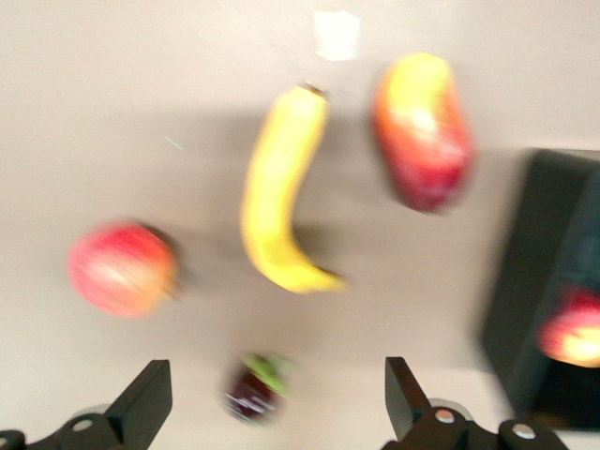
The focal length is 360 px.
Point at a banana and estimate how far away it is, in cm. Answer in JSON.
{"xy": [281, 197], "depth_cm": 29.4}
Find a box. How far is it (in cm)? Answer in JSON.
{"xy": [539, 281], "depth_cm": 28.8}
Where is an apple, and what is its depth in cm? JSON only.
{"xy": [574, 330], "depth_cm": 32.0}
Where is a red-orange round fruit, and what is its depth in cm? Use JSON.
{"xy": [122, 269], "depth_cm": 29.3}
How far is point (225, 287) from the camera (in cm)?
37.2
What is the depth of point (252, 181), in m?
0.33
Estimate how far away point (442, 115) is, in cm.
25.5
